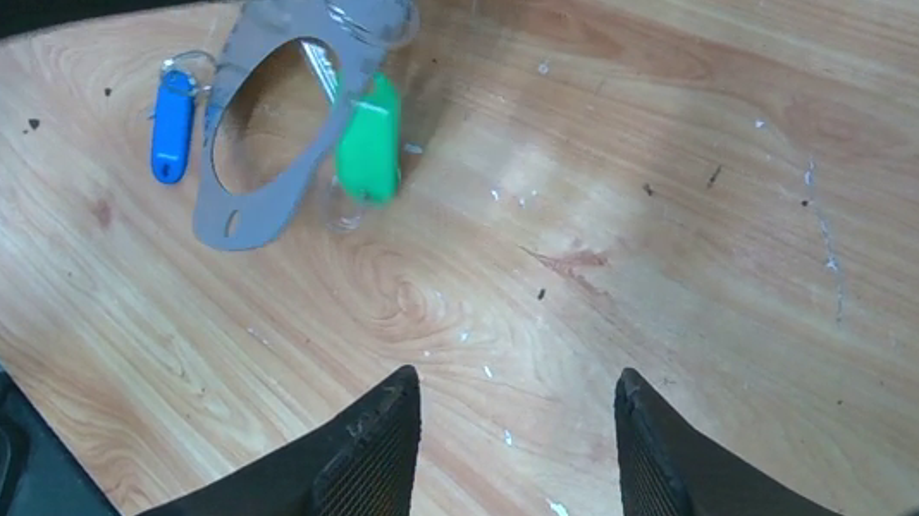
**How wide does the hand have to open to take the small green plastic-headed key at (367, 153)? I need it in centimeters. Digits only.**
1.8

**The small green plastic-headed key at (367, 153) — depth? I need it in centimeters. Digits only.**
23.4

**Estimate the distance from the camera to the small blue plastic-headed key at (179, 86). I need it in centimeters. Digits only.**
29.5

